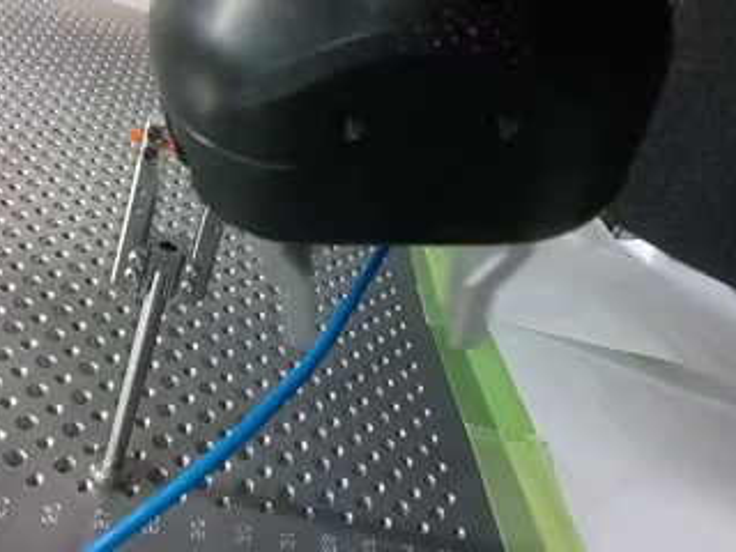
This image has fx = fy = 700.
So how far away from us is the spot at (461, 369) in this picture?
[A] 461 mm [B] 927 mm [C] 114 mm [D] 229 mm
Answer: [A] 461 mm
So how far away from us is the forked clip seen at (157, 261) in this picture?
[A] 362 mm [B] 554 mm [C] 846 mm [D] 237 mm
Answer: [D] 237 mm
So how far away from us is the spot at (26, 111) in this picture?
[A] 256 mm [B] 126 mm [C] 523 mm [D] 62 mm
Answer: [C] 523 mm
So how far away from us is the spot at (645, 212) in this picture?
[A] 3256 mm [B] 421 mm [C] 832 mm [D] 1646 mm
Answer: [C] 832 mm
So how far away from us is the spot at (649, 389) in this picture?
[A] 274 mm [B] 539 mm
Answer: [B] 539 mm
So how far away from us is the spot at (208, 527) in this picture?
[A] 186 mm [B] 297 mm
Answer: [B] 297 mm
